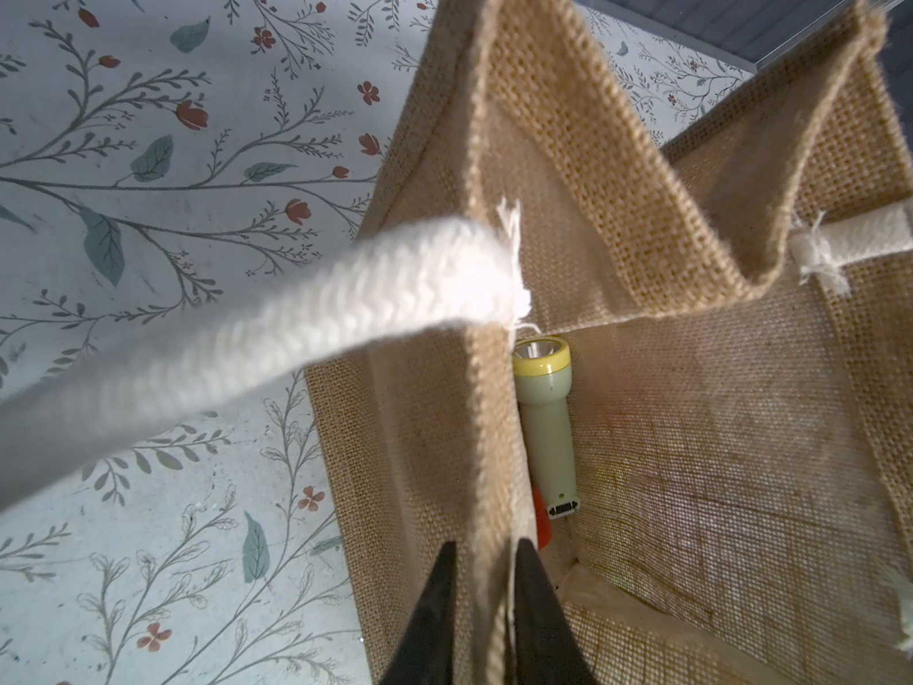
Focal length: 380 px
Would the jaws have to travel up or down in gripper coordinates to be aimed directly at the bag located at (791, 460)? down
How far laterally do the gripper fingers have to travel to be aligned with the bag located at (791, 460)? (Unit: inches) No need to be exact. 5 in to the right
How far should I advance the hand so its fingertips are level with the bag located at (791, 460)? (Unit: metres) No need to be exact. 0.06 m
